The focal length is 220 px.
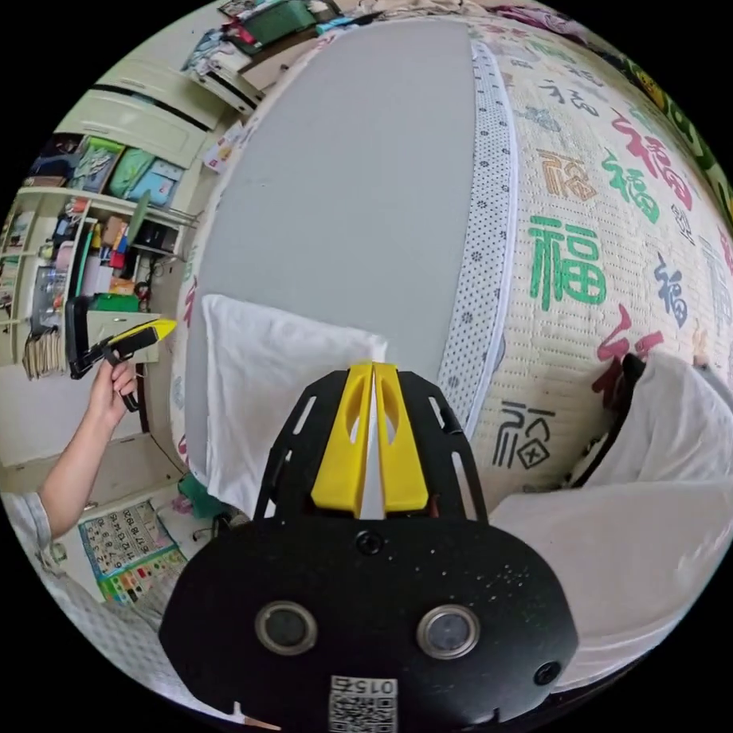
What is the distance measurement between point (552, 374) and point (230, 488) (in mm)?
512

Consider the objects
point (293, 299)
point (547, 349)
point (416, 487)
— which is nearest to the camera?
point (416, 487)

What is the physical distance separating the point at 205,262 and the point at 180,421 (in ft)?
1.15

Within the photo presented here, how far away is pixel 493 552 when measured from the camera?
38mm

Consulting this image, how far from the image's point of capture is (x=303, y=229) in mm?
253

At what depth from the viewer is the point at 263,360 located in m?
0.28

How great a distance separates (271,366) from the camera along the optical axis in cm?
27.4

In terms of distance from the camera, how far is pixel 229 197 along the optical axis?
31.4 centimetres

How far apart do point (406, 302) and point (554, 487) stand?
0.27 m

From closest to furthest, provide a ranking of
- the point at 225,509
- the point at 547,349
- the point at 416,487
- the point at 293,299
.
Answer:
the point at 416,487
the point at 547,349
the point at 293,299
the point at 225,509

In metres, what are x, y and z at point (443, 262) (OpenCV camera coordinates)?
(0.074, -0.101, 0.196)

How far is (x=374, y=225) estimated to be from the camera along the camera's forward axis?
8.65 inches

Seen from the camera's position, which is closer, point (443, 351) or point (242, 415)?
point (443, 351)

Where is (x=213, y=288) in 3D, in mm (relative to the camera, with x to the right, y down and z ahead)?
(-259, -133, 318)

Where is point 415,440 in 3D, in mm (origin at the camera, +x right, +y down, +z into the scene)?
(17, 26, 75)

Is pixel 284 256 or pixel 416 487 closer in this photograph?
pixel 416 487

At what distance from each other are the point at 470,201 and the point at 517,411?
22.4 centimetres

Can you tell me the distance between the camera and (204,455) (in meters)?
0.36

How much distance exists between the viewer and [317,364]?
0.25m

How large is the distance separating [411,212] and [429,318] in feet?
0.39

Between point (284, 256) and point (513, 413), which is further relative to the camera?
point (284, 256)

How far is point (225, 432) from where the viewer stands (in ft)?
1.07

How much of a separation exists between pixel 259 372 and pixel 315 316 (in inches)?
4.45
